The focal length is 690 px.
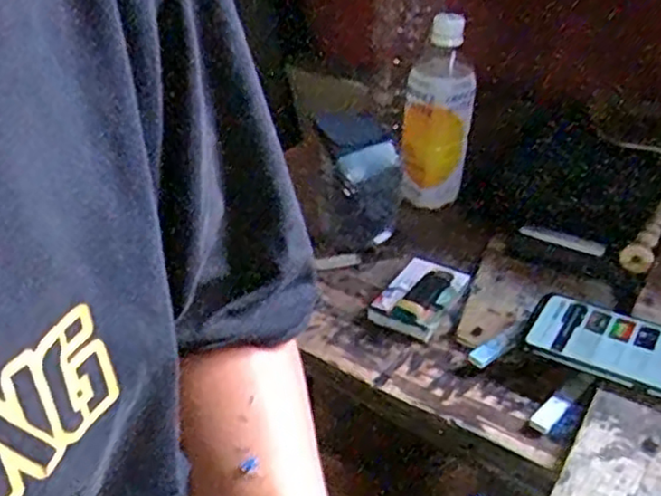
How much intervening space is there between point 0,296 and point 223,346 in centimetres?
14.4

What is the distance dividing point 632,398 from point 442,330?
17.1 centimetres

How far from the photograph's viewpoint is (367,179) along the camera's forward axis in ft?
2.286

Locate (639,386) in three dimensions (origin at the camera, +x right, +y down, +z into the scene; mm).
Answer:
(232, 104, 518)

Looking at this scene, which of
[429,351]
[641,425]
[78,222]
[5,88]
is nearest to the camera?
[5,88]

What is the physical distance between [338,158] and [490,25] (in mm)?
189

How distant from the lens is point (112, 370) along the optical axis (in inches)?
8.47

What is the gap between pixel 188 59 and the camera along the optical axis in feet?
0.745

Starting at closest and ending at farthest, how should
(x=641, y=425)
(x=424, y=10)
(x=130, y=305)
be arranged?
(x=130, y=305), (x=641, y=425), (x=424, y=10)

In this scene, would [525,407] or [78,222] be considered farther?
[525,407]

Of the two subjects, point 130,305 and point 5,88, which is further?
point 130,305

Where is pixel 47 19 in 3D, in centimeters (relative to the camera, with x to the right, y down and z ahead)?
(-7.2, -5.8, 17.6)

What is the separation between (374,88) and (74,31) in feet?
2.166

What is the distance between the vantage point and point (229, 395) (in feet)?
0.979

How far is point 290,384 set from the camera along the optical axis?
1.048 ft

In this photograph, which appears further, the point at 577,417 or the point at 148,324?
the point at 577,417

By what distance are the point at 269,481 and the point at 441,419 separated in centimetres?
28.1

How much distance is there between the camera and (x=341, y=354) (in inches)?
23.58

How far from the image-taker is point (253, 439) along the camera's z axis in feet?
0.967

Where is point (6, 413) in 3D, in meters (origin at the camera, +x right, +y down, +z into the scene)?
(-0.084, 0.043, 0.175)

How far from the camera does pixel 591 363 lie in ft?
1.770

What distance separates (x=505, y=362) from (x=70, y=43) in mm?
460

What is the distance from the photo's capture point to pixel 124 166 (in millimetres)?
207
